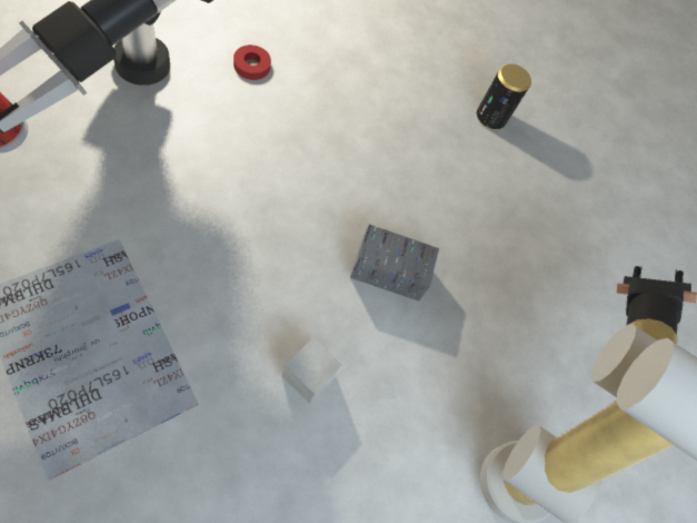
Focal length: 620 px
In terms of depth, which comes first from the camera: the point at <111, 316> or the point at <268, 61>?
the point at <111, 316>
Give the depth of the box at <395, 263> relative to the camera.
98.1 cm
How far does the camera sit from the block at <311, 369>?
88.7 cm
